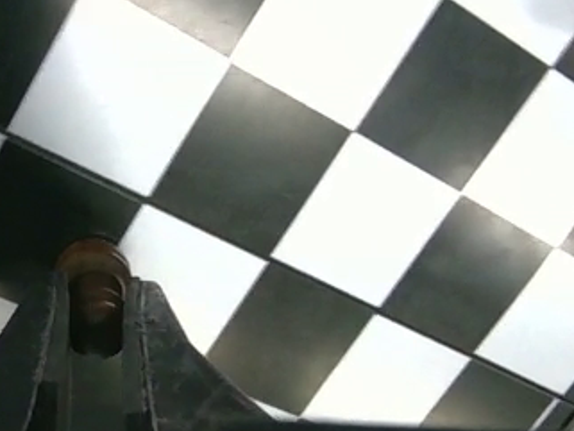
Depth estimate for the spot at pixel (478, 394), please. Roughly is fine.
212 millimeters
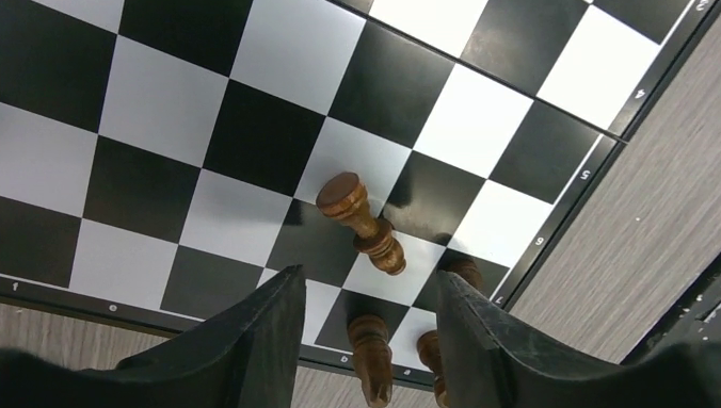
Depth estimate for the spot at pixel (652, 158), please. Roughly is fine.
193 millimeters
